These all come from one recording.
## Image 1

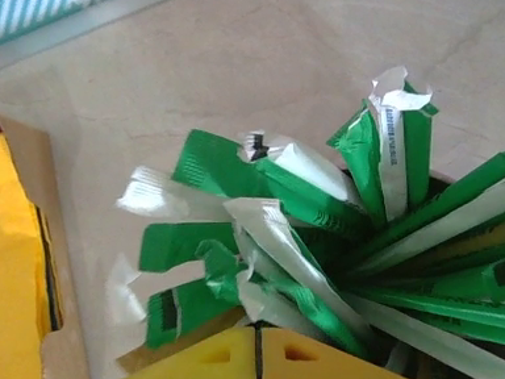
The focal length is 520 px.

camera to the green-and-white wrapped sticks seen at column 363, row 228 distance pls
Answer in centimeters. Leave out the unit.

21.4

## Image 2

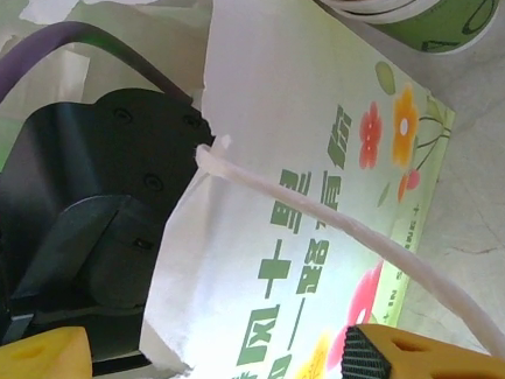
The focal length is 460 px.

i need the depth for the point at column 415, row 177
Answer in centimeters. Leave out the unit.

28.4

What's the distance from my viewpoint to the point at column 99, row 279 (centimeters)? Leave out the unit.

14.1

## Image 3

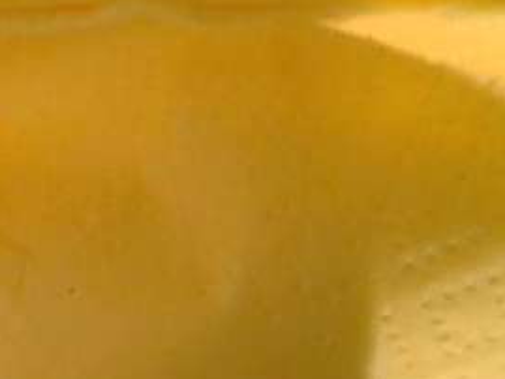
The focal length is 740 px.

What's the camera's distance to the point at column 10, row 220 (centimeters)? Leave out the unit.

8.9

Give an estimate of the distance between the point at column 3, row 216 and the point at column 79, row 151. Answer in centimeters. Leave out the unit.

1.3

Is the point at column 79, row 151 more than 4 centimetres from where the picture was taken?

Yes

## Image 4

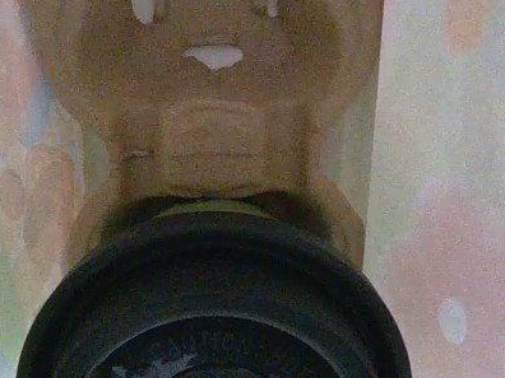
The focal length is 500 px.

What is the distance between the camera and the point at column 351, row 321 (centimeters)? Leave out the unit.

9.8

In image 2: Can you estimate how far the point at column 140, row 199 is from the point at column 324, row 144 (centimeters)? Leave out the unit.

8.4

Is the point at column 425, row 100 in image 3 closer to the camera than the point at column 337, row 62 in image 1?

Yes

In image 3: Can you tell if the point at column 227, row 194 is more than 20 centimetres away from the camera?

No

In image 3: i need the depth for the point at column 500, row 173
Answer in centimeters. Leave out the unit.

8.1

